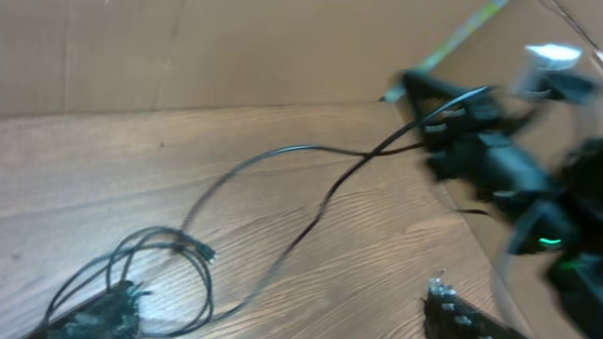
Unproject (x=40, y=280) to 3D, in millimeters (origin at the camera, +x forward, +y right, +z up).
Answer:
(435, -340, -144)

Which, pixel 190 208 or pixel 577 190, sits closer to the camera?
pixel 577 190

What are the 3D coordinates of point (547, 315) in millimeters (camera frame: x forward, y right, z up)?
(876, 606, -362)

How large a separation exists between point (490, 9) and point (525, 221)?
29.35 inches

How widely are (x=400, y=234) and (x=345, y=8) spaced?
1.667ft

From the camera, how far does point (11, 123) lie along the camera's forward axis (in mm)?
513

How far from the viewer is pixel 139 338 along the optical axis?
1.508 ft

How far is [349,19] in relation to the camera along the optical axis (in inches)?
27.03

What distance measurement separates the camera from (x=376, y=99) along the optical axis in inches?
42.00

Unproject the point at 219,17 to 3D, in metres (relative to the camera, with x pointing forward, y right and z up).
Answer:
(0.544, -0.127, 0.235)

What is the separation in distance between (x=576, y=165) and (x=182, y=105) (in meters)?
0.62

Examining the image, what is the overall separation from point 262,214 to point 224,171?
110 millimetres

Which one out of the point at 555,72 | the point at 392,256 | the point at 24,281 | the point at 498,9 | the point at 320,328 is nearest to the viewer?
the point at 555,72

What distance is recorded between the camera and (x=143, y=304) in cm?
48.2

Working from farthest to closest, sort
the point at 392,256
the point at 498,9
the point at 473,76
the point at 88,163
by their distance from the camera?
the point at 473,76 > the point at 498,9 > the point at 392,256 > the point at 88,163

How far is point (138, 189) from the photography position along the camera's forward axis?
0.56m

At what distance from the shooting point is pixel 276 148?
76.9 centimetres

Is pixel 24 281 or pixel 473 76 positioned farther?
pixel 473 76

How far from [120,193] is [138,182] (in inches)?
1.35

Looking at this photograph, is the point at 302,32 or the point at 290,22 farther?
the point at 302,32

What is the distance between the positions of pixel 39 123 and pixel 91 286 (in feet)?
0.90

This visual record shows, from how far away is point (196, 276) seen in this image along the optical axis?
0.54 m

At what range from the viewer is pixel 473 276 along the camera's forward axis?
89.5 centimetres
